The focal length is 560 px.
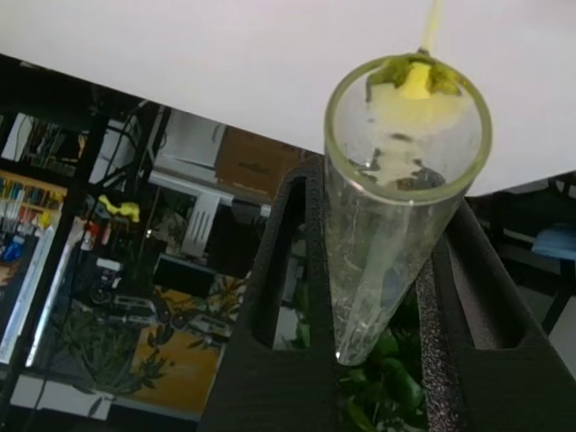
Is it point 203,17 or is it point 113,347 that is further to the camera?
point 113,347

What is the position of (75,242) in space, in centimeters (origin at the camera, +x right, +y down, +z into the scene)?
(-81.7, 10.2, 220.4)

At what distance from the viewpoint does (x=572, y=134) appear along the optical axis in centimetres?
29.4

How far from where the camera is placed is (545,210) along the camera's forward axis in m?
1.824

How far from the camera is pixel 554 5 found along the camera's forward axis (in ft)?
0.626

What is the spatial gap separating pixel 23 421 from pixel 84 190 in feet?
9.770

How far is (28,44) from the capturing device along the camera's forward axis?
41.9 cm

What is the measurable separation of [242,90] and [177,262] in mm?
2451

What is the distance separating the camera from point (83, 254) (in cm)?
249.2

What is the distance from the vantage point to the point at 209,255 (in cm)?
296.9

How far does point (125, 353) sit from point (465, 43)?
376.9cm

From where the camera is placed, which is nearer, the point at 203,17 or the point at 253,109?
the point at 203,17

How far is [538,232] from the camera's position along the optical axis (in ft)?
6.344

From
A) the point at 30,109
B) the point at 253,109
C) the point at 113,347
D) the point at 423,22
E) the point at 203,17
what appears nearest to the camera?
the point at 423,22

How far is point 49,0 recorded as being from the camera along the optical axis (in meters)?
0.324

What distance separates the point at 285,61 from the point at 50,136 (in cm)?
258.7

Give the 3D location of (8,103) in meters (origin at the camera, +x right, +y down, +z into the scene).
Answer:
(-0.787, -0.318, 1.602)

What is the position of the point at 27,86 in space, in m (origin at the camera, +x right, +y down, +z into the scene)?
(-0.734, -0.367, 1.600)

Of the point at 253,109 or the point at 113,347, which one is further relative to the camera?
the point at 113,347

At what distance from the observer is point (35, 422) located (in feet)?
12.635

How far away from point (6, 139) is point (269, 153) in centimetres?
115.3

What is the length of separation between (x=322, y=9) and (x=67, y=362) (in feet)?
12.607

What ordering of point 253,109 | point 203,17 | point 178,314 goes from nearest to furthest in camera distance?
1. point 203,17
2. point 253,109
3. point 178,314
